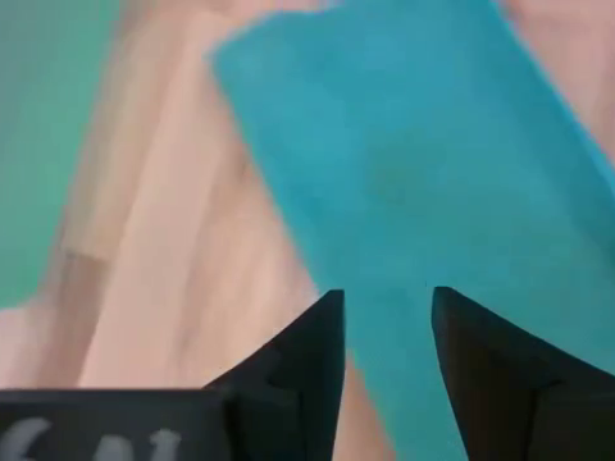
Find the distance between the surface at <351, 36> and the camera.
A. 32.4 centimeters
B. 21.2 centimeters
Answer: B
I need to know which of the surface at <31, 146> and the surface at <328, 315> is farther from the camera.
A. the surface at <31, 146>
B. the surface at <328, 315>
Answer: A
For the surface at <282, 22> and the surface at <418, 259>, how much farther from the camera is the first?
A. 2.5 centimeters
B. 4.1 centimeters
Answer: B
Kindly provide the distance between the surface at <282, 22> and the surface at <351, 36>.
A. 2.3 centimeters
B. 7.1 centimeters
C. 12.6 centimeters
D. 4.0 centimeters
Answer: D
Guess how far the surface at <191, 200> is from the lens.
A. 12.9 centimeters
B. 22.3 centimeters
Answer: B
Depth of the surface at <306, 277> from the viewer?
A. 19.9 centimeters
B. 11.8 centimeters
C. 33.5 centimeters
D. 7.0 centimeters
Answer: A
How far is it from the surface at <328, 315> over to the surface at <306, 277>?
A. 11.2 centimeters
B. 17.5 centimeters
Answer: A
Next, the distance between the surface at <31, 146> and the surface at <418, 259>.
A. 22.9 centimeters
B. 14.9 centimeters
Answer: A
